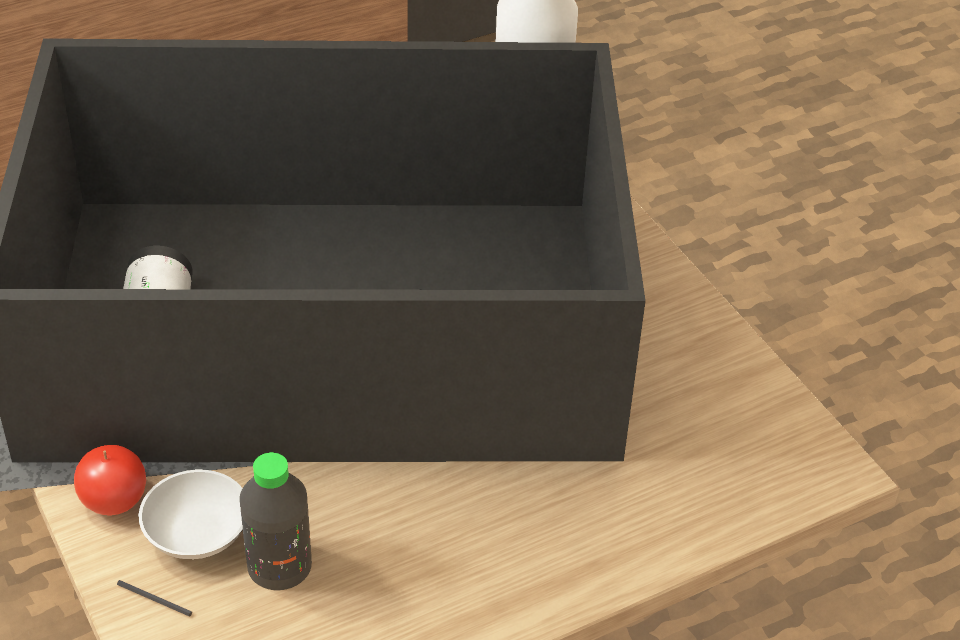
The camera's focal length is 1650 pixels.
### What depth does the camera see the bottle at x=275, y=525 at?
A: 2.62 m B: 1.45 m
B

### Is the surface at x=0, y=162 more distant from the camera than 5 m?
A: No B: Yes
A

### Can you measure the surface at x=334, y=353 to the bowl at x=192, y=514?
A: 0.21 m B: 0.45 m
A

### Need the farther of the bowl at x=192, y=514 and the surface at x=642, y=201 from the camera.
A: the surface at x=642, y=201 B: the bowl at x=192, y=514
A

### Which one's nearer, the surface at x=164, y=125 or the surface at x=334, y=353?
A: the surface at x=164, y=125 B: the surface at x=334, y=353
B

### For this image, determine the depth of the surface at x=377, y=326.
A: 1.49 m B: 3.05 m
A

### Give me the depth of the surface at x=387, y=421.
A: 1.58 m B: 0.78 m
A

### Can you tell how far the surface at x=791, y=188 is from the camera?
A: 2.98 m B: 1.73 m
A

